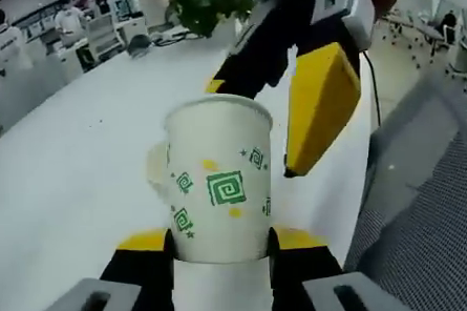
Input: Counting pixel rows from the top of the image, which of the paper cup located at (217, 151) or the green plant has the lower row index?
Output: The green plant.
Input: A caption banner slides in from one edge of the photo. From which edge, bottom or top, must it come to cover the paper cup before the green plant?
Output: Bottom.
